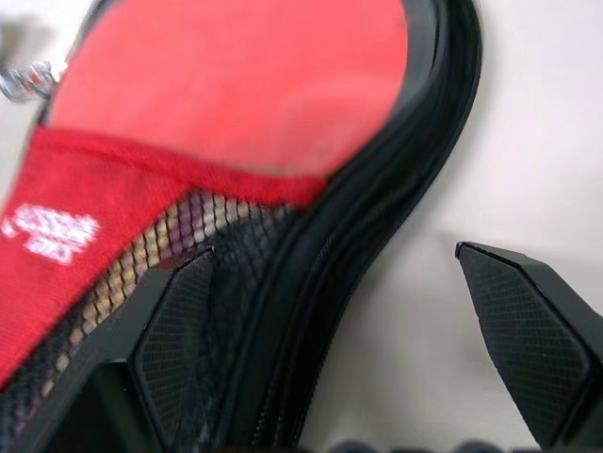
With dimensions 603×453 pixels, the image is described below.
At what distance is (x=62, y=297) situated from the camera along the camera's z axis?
11.0 cm

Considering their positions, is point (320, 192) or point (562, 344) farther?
point (320, 192)

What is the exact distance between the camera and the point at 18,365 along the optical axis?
0.105 metres

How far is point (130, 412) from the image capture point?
0.199 ft

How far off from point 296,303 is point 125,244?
0.056 meters

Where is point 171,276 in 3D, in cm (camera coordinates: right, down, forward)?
(-2.6, 1.0, 7.5)

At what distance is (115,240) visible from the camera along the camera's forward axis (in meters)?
0.115

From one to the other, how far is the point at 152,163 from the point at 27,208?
0.157ft

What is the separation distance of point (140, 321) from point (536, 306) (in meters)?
0.073

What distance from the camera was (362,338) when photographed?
113mm

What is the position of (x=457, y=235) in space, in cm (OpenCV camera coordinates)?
(5.3, 0.3, 12.2)

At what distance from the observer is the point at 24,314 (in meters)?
0.111

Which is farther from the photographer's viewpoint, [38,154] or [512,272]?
[38,154]

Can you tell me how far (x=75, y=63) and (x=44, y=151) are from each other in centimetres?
6.3

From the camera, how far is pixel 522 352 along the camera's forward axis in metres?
0.074

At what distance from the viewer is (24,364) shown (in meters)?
0.105

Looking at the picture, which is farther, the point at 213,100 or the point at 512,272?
the point at 213,100

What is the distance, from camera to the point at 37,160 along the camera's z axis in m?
0.138

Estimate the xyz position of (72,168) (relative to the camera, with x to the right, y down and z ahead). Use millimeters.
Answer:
(-81, -21, 133)

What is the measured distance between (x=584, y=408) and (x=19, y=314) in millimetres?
142

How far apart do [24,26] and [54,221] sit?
0.615ft

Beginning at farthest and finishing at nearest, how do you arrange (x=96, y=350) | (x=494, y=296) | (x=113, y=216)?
(x=113, y=216), (x=494, y=296), (x=96, y=350)

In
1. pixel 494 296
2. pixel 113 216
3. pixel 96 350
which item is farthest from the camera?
pixel 113 216
